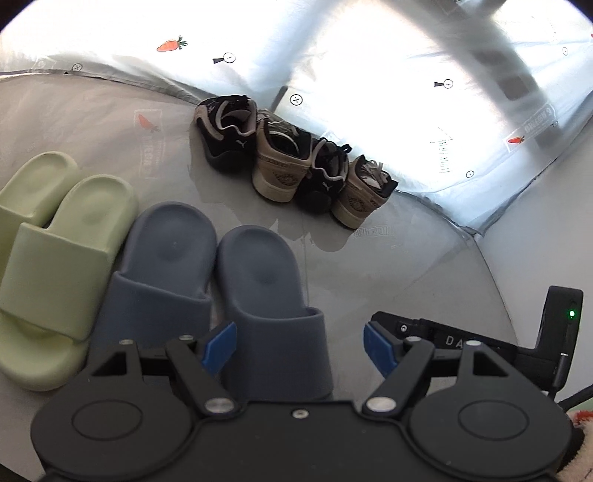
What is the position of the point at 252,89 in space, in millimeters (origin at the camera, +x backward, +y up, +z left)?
(-551, 389, 115)

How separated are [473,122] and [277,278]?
2.244ft

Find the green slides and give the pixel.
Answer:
(56, 237)

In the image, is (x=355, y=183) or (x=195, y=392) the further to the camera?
(x=355, y=183)

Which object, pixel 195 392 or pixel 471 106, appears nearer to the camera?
pixel 195 392

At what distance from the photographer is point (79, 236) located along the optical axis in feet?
0.688

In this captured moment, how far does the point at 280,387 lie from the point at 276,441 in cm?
17.0

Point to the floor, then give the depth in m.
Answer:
(426, 267), 0.586 m

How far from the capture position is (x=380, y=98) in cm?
56.7

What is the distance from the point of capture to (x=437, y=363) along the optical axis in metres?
0.082

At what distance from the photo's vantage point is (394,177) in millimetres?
723

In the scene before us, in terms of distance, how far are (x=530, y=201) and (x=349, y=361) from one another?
0.947 m

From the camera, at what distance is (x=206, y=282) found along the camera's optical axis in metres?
0.261

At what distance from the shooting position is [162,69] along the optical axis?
46.6 cm

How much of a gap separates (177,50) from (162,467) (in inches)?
27.22

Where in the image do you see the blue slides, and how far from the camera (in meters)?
(222, 274), 0.281 meters

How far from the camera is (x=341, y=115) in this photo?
0.613 meters

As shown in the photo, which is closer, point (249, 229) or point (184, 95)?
point (249, 229)

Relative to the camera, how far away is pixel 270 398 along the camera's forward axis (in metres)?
0.200

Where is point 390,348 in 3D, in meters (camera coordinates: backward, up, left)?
(-0.100, -0.036, -0.035)
